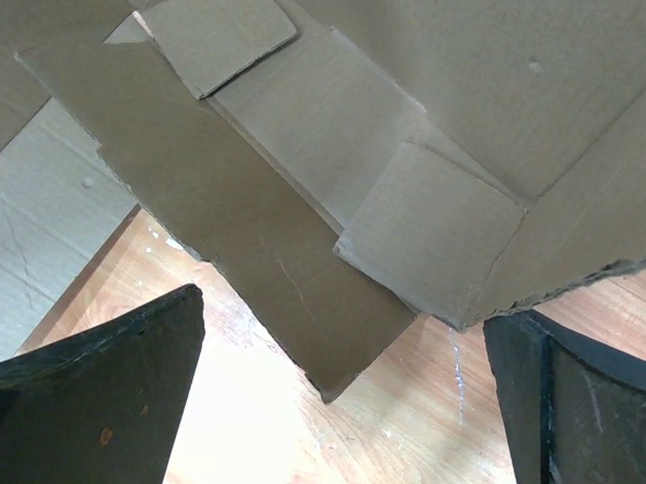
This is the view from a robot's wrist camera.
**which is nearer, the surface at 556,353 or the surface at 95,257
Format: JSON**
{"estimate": "surface at 556,353"}

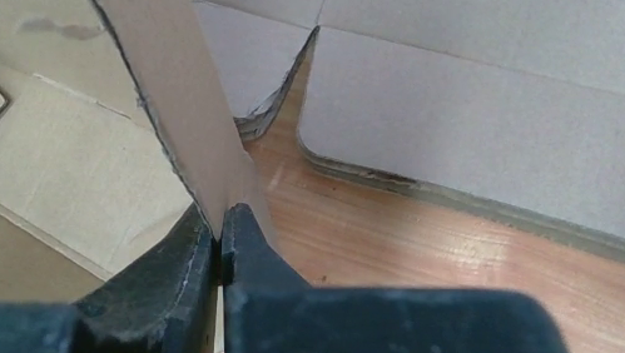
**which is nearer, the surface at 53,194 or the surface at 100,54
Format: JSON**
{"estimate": "surface at 100,54"}

